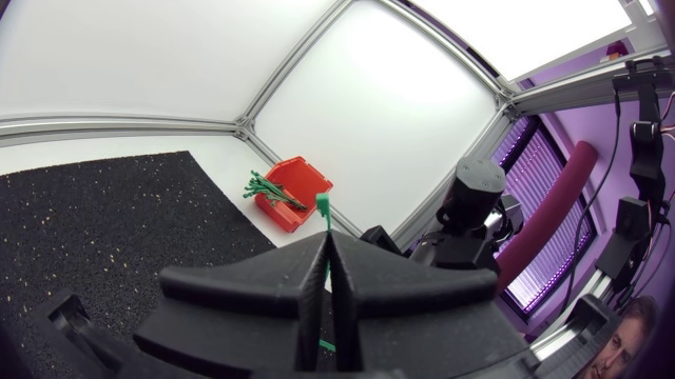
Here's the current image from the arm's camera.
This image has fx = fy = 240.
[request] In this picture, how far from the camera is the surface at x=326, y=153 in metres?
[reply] 0.855 m
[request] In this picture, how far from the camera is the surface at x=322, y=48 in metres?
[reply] 0.808 m
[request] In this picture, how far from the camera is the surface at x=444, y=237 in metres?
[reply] 0.216 m
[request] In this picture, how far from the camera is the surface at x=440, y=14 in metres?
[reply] 0.601 m
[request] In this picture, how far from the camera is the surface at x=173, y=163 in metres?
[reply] 0.452 m
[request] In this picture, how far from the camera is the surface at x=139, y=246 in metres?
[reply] 0.252 m
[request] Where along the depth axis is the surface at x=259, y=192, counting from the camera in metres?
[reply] 0.479 m
